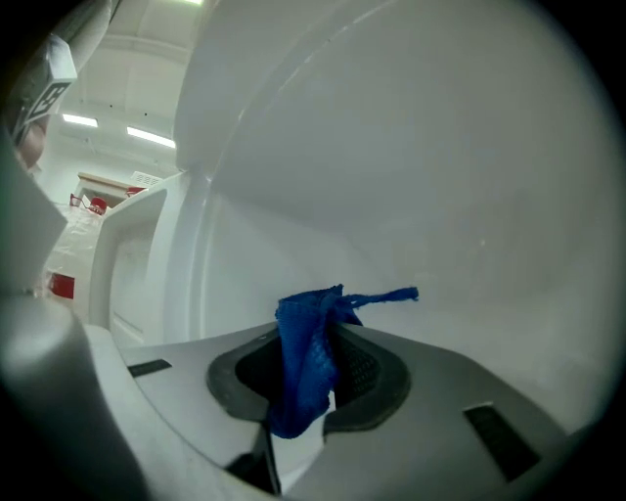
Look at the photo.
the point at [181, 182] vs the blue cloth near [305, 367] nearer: The blue cloth near [305, 367].
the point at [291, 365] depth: 7.8 centimetres.
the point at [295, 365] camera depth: 7.8 centimetres.
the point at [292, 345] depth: 7.8 centimetres.
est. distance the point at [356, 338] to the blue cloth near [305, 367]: 3.7 centimetres.
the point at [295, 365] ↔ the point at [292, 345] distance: 1.5 centimetres.
